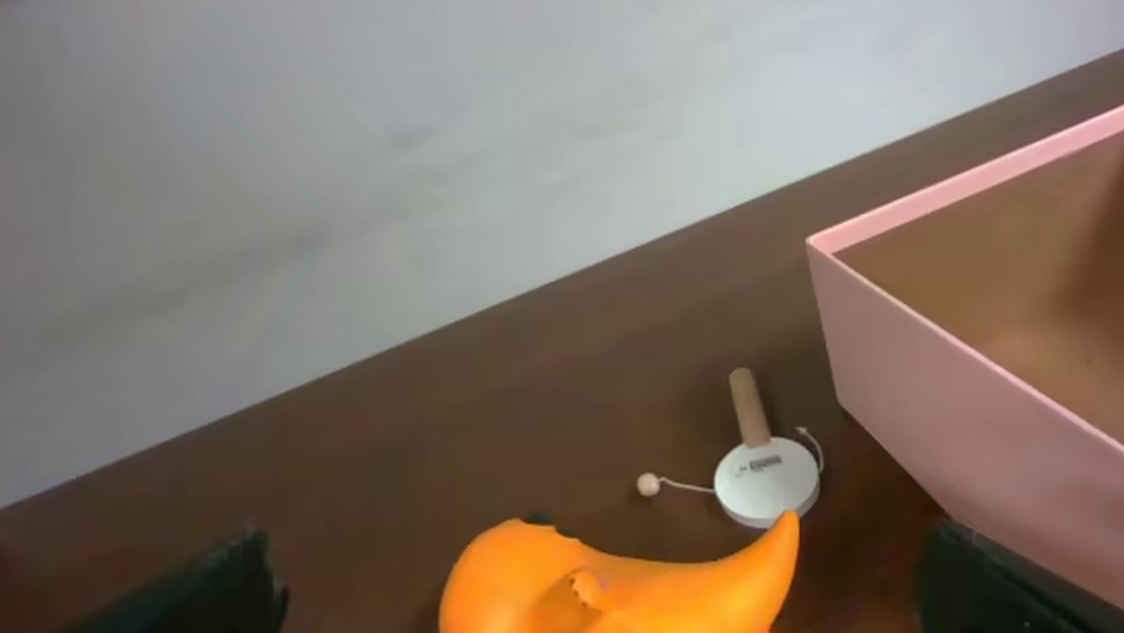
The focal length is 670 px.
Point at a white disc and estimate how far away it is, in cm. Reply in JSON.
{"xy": [769, 475], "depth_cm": 32.2}
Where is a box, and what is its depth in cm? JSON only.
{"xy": [1038, 294], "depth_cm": 35.5}
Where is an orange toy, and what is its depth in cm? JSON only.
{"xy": [631, 623], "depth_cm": 21.7}
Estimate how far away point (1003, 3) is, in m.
0.60
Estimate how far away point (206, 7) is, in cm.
49.4
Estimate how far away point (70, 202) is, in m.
0.53
